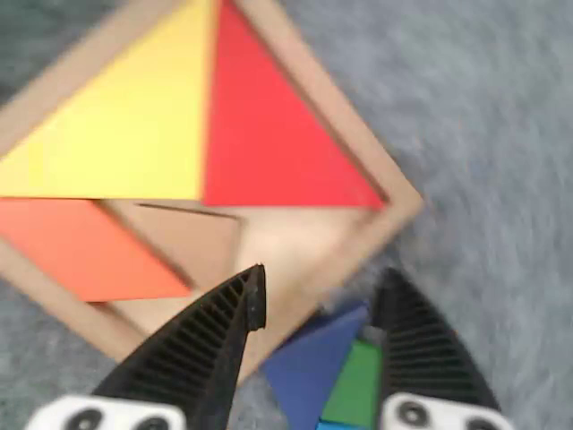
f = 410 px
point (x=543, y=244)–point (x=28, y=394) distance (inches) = 9.0
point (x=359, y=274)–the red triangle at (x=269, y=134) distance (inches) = 2.8
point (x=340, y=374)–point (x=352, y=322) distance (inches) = 0.9
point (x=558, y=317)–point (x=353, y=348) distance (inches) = 4.6
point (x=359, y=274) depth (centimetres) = 17.3
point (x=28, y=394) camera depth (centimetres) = 14.7
